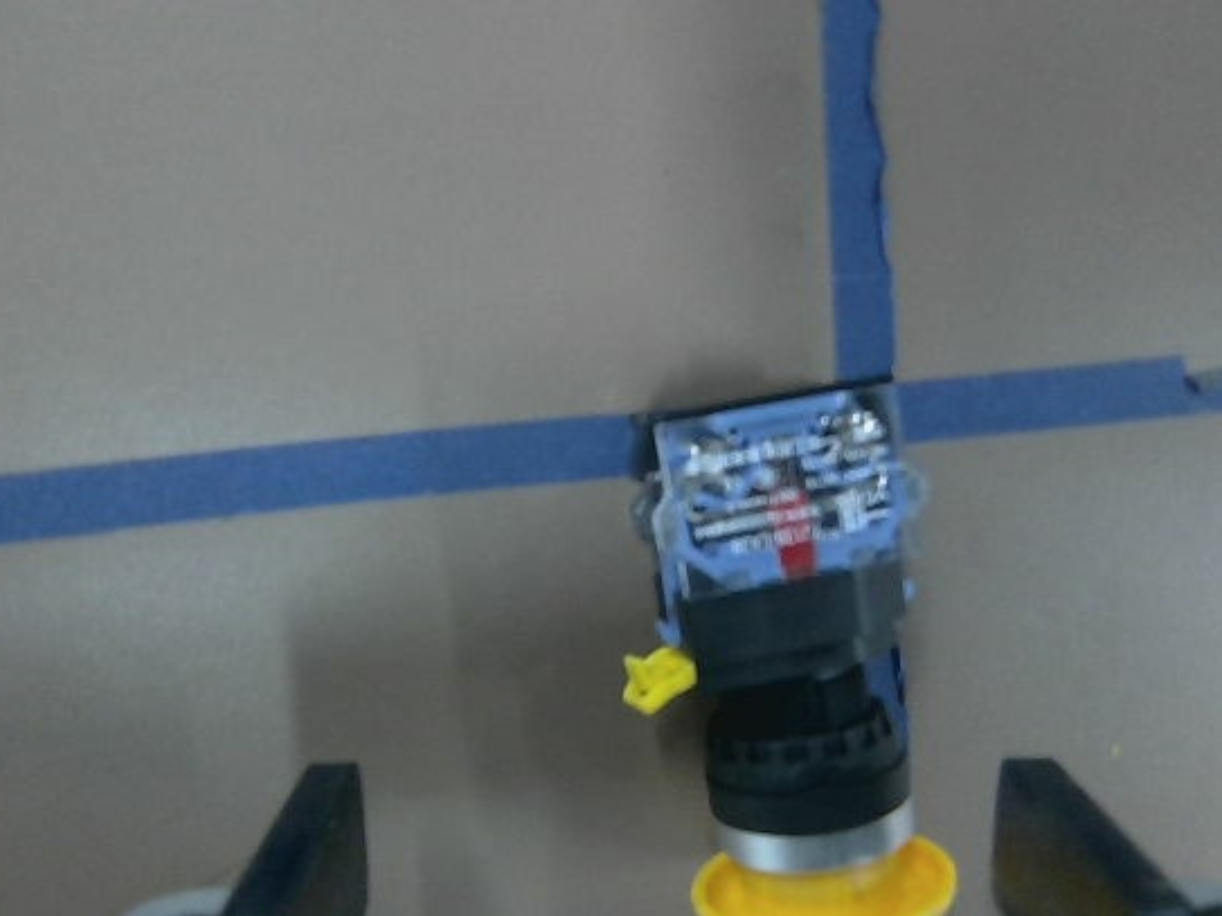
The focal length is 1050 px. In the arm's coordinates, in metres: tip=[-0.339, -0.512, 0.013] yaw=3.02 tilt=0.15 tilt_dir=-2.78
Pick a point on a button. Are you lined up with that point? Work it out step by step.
Button: at (786, 653)
Going straight down, the gripper lands at: (661, 761)
Gap right in the picture ≈ 0.013 m
Gap up in the picture ≈ 0.025 m
Picture right, in the arm's axes = (cos(yaw), sin(yaw)) = (cos(3.02), sin(3.02)) = (-0.993, 0.121)
Picture up, in the arm's axes = (-sin(yaw), cos(yaw)) = (-0.121, -0.993)
Move = gap right × picture right + gap up × picture up = 0.013 × (-0.993, 0.121) + 0.025 × (-0.121, -0.993) = (-0.016, -0.023) m
New position = tip + move = (-0.339, -0.512) + (-0.016, -0.023) = (-0.355, -0.535) m
Length of the move = √((-0.016)² + (-0.023)²) = 0.028 m
Lined up (within 0.02 m)? 0.028 ≥ 0.02, so no
